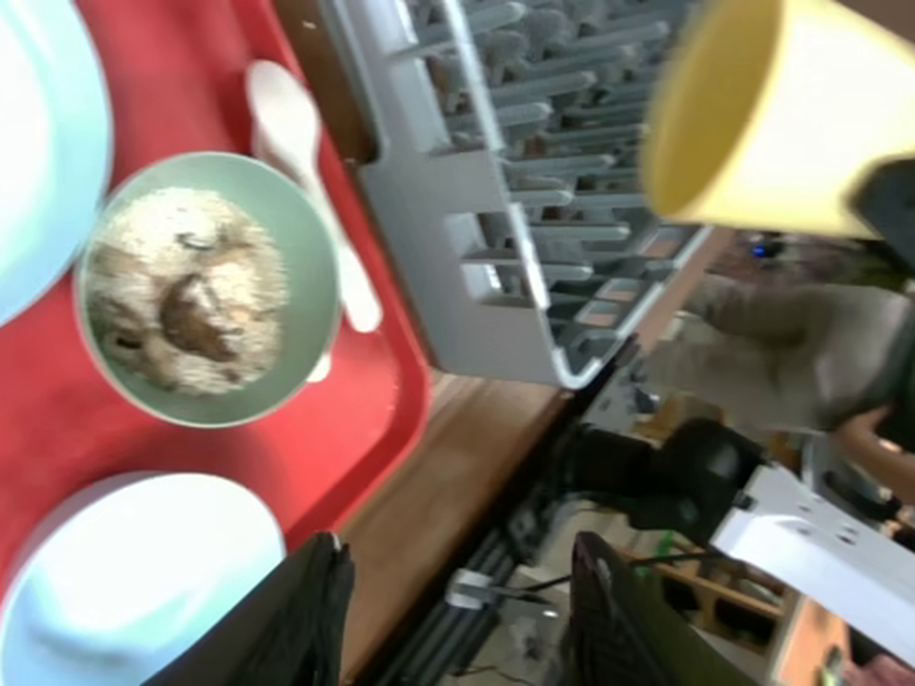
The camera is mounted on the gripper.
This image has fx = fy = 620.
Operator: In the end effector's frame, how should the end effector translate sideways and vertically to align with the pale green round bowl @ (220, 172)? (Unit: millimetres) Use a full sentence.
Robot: To line the gripper up with the pale green round bowl @ (220, 172) in its own frame, it should move 108 mm to the left and 20 mm up.
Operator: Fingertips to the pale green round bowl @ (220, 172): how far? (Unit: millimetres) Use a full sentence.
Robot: The pale green round bowl lies roughly 238 mm from the fingertips.
